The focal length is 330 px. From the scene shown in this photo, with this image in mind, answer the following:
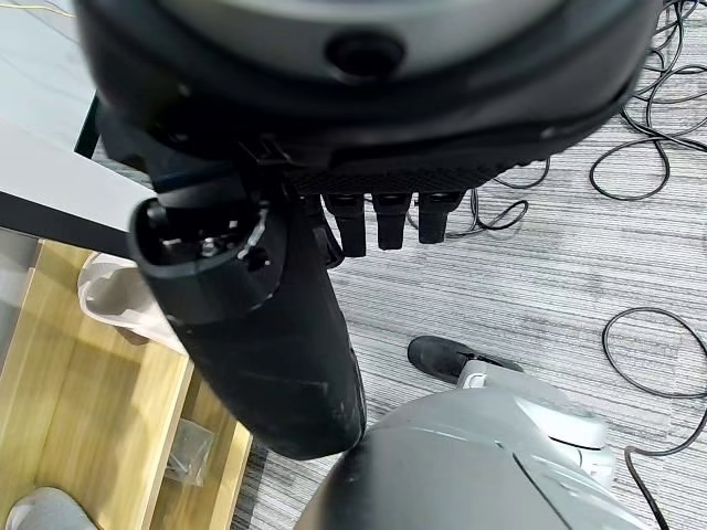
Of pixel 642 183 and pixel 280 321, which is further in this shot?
pixel 642 183

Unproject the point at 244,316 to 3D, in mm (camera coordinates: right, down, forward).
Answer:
(-20, 8, 63)

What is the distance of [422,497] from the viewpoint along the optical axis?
84mm

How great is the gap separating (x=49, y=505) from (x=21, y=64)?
968 millimetres

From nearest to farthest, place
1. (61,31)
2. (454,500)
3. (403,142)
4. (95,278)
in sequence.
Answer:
(403,142) → (454,500) → (95,278) → (61,31)

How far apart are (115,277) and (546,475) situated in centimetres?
46.3

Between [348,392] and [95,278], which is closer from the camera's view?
[348,392]

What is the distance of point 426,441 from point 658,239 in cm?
59.0

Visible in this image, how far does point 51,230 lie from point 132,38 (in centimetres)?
30.9

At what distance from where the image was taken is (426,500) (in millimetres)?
83

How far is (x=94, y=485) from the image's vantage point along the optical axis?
43.2cm

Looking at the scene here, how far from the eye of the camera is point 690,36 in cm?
52.4

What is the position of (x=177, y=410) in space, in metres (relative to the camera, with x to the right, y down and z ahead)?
(-0.214, 0.166, 0.414)

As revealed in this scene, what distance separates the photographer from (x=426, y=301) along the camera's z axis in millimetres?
605

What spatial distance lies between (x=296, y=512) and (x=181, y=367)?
395 millimetres

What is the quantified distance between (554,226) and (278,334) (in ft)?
1.989

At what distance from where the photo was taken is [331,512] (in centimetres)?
8.2

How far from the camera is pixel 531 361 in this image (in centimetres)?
53.2

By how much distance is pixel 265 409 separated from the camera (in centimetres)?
8.0

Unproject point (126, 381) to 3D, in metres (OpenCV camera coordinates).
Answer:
(-0.296, 0.140, 0.445)

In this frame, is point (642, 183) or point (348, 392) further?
point (642, 183)

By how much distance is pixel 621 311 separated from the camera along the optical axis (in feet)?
1.648

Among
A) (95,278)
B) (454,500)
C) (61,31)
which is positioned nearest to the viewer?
(454,500)
